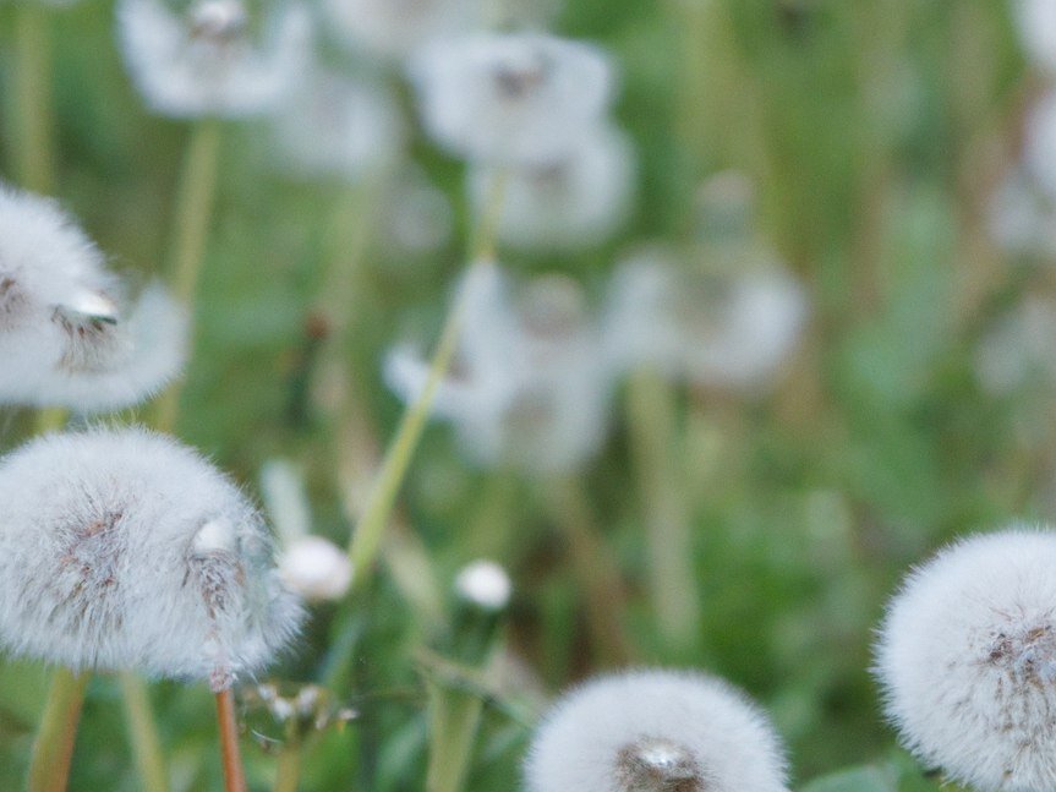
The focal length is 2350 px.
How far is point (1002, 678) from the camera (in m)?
0.34
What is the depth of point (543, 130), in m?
0.48
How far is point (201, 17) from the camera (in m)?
0.46
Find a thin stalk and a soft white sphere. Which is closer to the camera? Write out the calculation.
Thin stalk: at (423, 400), depth ~ 42.0 cm
Soft white sphere: at (1038, 667), depth ~ 33.6 cm
Compare the depths: 33.6 < 42.0
Answer: soft white sphere
